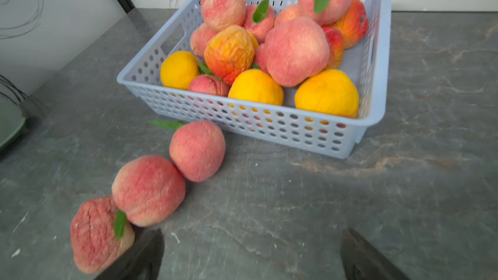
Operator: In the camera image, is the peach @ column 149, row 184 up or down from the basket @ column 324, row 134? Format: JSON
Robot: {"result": "down"}
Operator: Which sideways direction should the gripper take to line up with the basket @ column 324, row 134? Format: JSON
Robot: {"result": "right"}
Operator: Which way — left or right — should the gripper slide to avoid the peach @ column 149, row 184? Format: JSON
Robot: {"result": "right"}
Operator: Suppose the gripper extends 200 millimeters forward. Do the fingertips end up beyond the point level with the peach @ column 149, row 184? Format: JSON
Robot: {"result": true}
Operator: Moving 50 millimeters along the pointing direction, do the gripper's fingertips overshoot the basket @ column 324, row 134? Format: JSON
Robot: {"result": false}
